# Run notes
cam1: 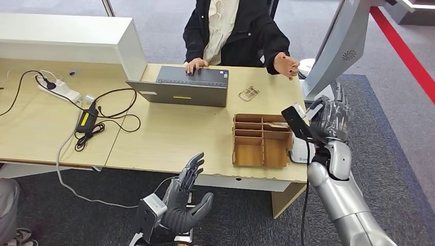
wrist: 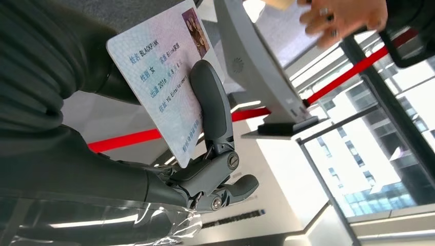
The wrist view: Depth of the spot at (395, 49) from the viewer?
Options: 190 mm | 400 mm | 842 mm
842 mm
